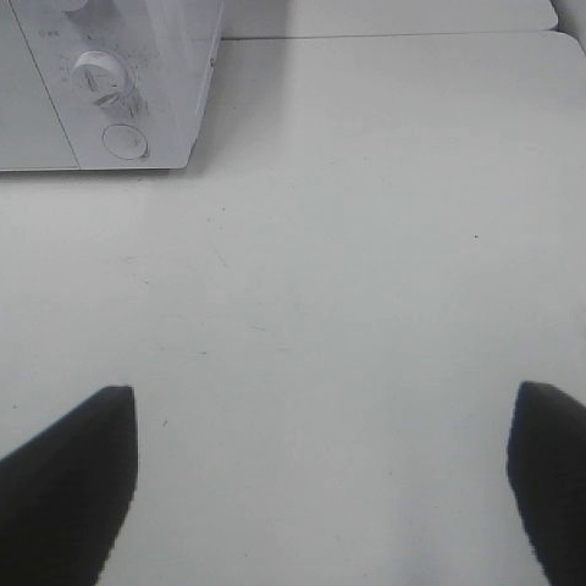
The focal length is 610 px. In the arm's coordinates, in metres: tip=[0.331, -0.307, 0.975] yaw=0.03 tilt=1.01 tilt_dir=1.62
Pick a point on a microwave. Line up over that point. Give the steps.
Microwave: at (48, 84)
Going straight down, the gripper lands: below the picture
Gap right in the picture ≈ -0.205 m
Gap up in the picture ≈ 0.345 m
Picture right, in the arm's axes = (cos(yaw), sin(yaw)) = (cos(0.03), sin(0.03)) = (1.000, 0.030)
Picture up, in the arm's axes = (-sin(yaw), cos(yaw)) = (-0.030, 1.000)
Move = gap right × picture right + gap up × picture up = -0.205 × (1.000, 0.030) + 0.345 × (-0.030, 1.000) = (-0.215, 0.339) m
Goal = tip + move = (0.331, -0.307) + (-0.215, 0.339) = (0.116, 0.032) m
Length of the move = √((-0.215)² + 0.339²) = 0.401 m
Already lined up (within 0.02 m)? 0.401 ≥ 0.02, so no
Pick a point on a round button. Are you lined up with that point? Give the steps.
Round button: at (123, 141)
Going straight down, the gripper lands: below the picture
Gap right in the picture ≈ -0.162 m
Gap up in the picture ≈ 0.341 m
Picture right, in the arm's axes = (cos(yaw), sin(yaw)) = (cos(0.03), sin(0.03)) = (1.000, 0.030)
Picture up, in the arm's axes = (-sin(yaw), cos(yaw)) = (-0.030, 1.000)
Move = gap right × picture right + gap up × picture up = -0.162 × (1.000, 0.030) + 0.341 × (-0.030, 1.000) = (-0.172, 0.336) m
Goal = tip + move = (0.331, -0.307) + (-0.172, 0.336) = (0.159, 0.029) m
Length of the move = √((-0.172)² + 0.336²) = 0.377 m
Lined up (within 0.02 m)? 0.377 ≥ 0.02, so no
